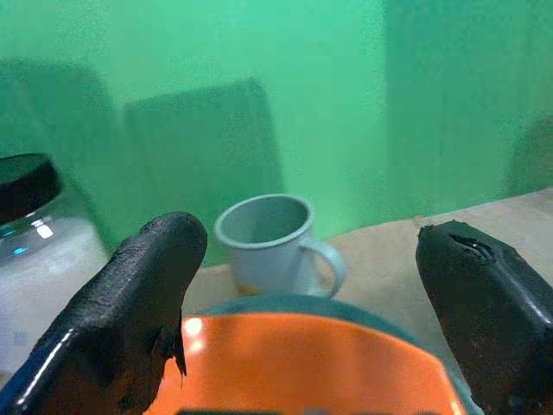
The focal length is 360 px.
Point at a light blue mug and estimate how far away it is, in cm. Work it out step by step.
Location: (262, 265)
Opposite edges: (232, 272), (313, 237)
Apparent size = √((313 - 232)² + (272 - 237)²) = 88 px
Physical size ≈ 6.9 cm
Distance = focal length · physical size / apparent size = 360 · 6.9 / 88 = 28.2 cm
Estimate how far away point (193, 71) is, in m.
0.30
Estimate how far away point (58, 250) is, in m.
0.26
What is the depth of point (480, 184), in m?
0.40
